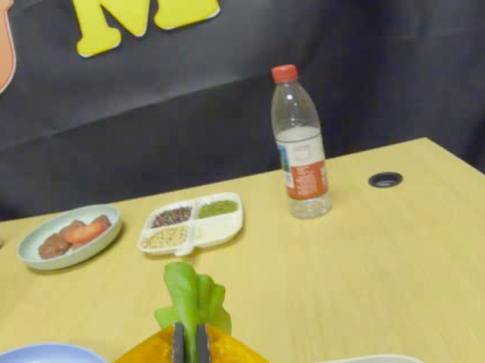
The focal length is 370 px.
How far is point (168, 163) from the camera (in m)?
0.88
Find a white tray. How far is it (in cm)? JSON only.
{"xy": [209, 229], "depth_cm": 53.2}
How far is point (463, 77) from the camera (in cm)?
71.9
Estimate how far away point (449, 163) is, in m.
0.56
